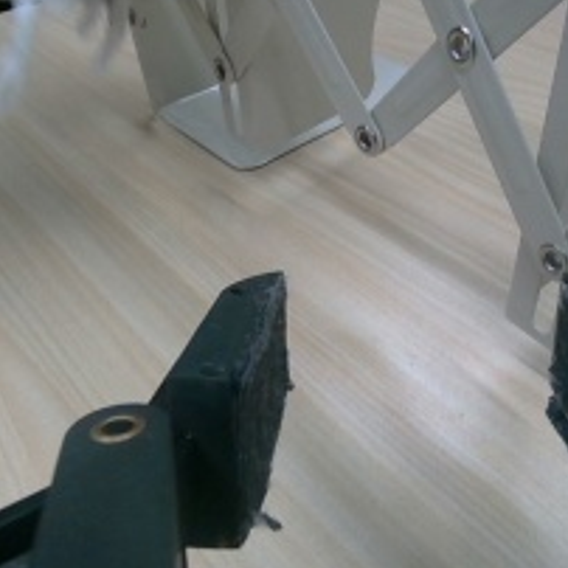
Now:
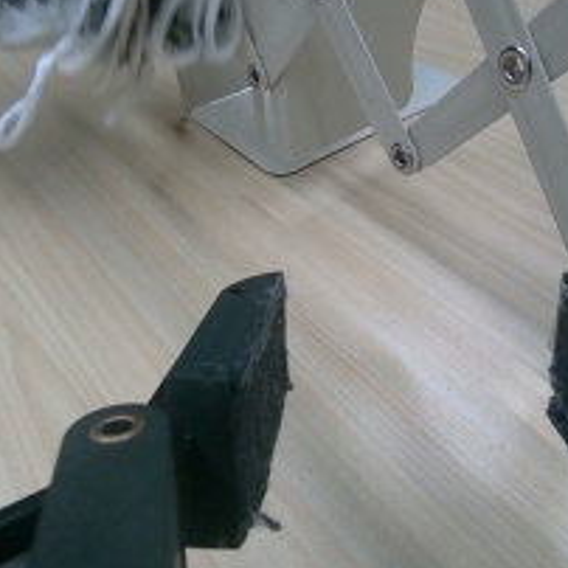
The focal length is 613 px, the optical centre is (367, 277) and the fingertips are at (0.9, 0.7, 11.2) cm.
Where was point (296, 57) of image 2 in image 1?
[261, 49]
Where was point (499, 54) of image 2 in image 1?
[446, 35]
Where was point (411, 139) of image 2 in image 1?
[374, 120]
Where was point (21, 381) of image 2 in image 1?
out of view
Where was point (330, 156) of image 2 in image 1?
[295, 149]
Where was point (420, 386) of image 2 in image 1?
[383, 363]
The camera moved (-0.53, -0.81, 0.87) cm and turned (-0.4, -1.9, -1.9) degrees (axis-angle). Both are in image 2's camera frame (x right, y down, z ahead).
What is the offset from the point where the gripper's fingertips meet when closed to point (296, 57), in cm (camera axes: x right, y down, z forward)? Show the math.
In image 1: (261, 49)
Lens distortion: small, but the point shifts too little to triangulate reliably
Depth ≈ 22.5 cm
Right of the camera = (x − centre x) × depth / focal length = (296 − 367) × 22.5 / 613 = -2.6 cm
Down from the camera = (y − centre y) × depth / focal length = (57 − 277) × 22.5 / 613 = -8.1 cm
Offset = (right, down, depth) − fingertips = (-2.6, -8.1, 22.5) − (0.9, 0.7, 11.2) = (-3.5, -8.8, 11.3) cm
Is that point where the fingertips would close? no
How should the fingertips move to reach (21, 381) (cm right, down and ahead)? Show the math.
In image 1: out of view, so can't triangulate
Depth ≈ 20.6 cm
Right of the camera = (x − centre x) × depth / focal length = (21 − 367) × 20.6 / 613 = -11.6 cm
Down from the camera = (y − centre y) × depth / focal length = (381 − 277) × 20.6 / 613 = 3.5 cm
Offset = (right, down, depth) − fingertips = (-11.6, 3.5, 20.6) − (0.9, 0.7, 11.2) = (-12.5, 2.8, 9.4) cm
Is that point where the fingertips would close? no
